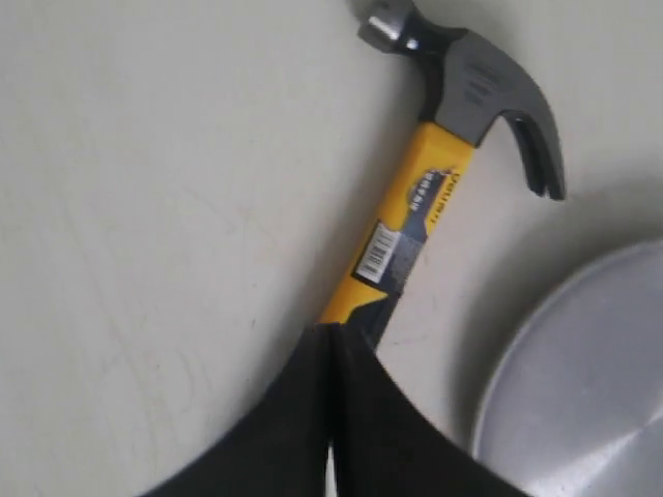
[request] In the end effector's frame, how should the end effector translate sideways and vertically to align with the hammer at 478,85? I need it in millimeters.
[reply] right by 56, up by 53
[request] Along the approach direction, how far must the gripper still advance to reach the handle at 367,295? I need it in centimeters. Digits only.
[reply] 8.5
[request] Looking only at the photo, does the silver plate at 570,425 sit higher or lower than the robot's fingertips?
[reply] lower
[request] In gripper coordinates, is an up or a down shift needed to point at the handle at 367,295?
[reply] down
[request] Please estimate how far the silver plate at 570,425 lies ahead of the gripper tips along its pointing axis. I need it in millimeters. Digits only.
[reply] 103
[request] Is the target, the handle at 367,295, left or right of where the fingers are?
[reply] right
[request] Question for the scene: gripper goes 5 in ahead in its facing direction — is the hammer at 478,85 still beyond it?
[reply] no
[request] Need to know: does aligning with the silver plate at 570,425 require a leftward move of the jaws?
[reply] no
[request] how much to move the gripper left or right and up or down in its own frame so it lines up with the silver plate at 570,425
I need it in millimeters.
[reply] right by 117, down by 110
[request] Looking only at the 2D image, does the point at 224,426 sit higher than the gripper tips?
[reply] no
